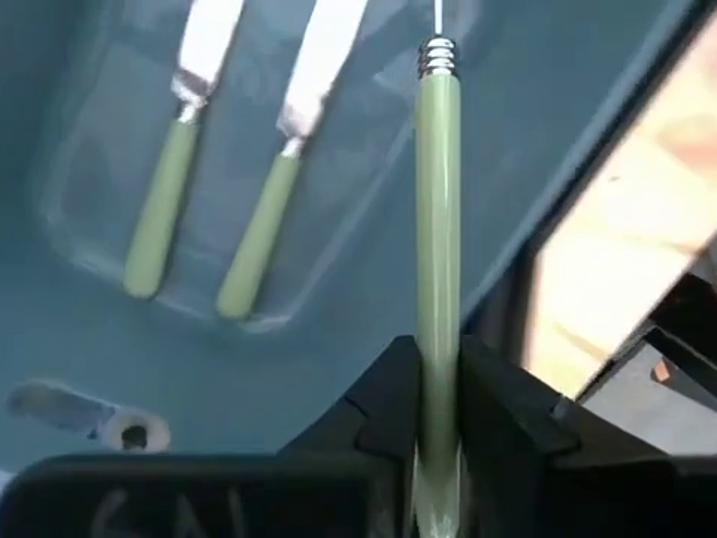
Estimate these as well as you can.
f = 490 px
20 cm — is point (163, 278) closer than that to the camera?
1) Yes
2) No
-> 2
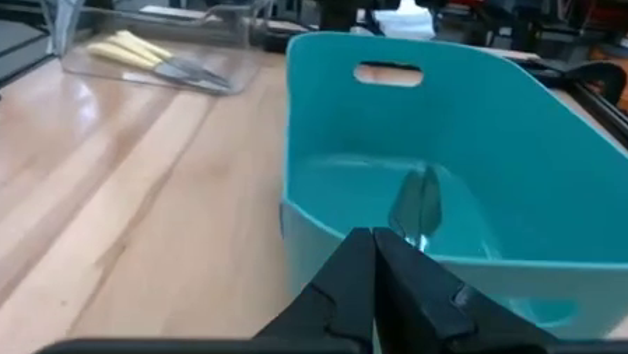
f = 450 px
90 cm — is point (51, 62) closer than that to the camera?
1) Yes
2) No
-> 1
